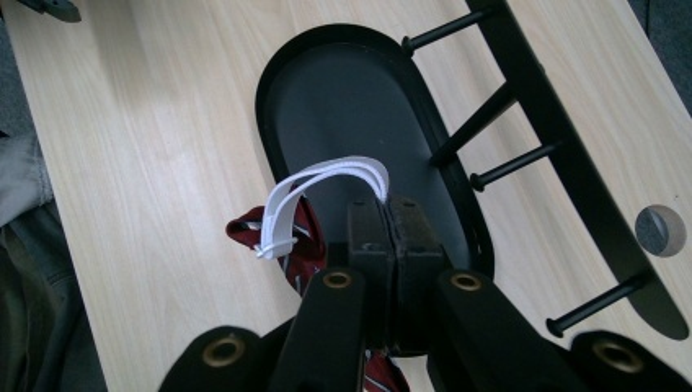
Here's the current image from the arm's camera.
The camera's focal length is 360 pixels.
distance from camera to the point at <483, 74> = 34.6 cm
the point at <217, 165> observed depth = 32.8 cm
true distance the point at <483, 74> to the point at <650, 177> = 18.7 cm
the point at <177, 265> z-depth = 31.3 cm
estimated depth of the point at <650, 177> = 33.7 cm
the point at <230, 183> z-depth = 32.6 cm
